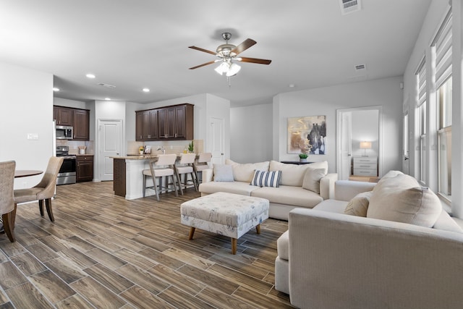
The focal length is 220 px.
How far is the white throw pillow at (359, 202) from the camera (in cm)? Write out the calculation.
Edges: (368, 191), (362, 217)
Actual size ≈ 20.1 cm
Apparent size = √((368 - 362)² + (217 - 191)²) = 27 px
Distance = focal length × actual size / apparent size = 220 × 20.1 / 27 = 163.8 cm
